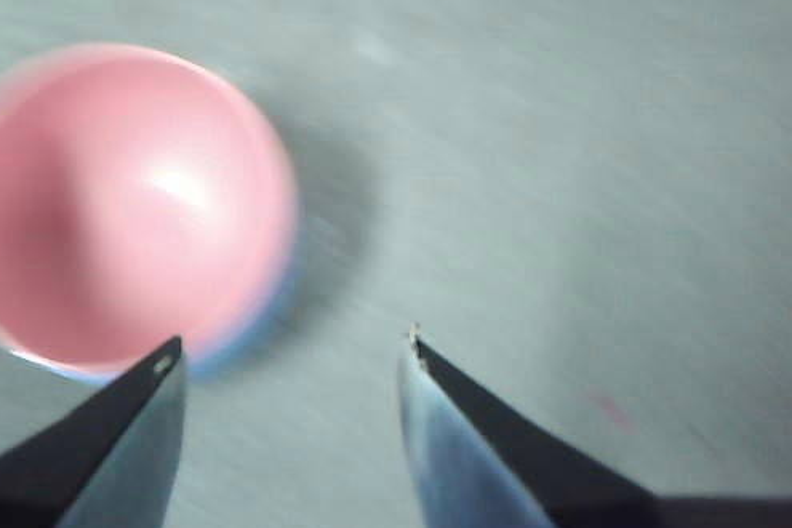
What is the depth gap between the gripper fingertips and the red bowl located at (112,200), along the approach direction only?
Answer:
267 millimeters
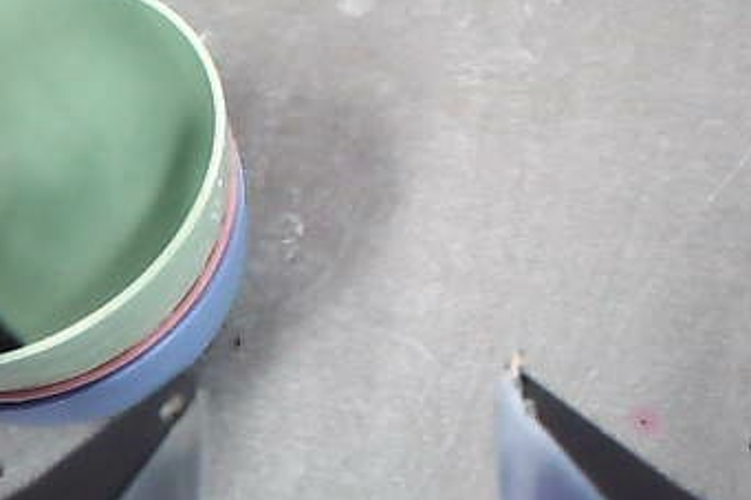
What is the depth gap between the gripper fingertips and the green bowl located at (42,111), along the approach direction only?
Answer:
249 millimeters
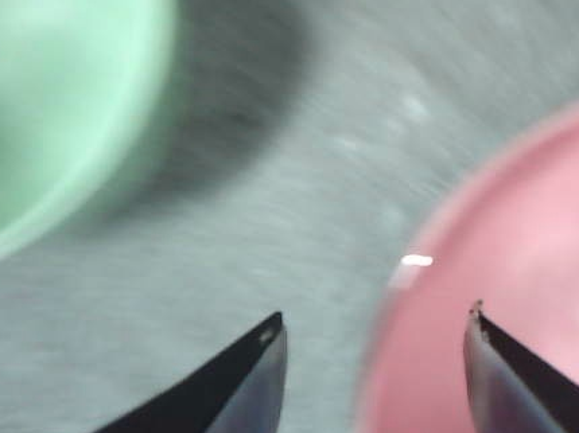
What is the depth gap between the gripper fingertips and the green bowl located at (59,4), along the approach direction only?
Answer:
157 millimeters
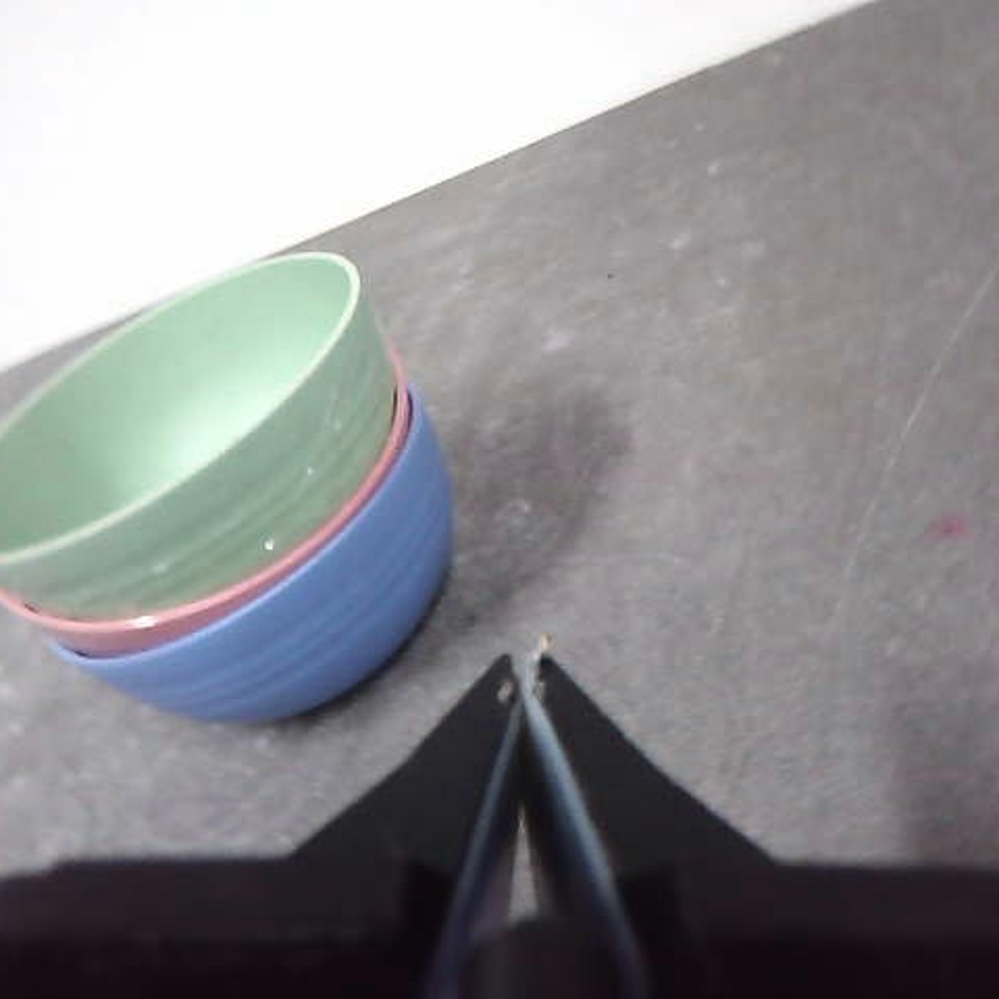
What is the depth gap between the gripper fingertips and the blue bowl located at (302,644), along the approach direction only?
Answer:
145 millimeters
